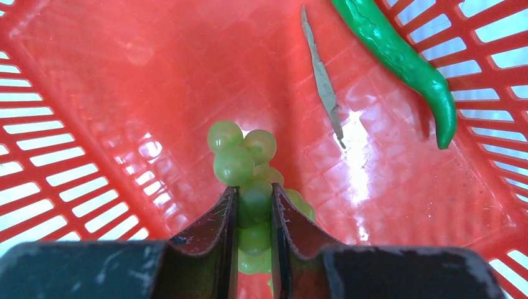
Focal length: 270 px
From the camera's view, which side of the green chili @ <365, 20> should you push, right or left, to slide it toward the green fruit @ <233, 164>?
right

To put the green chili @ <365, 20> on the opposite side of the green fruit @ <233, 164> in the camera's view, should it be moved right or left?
left

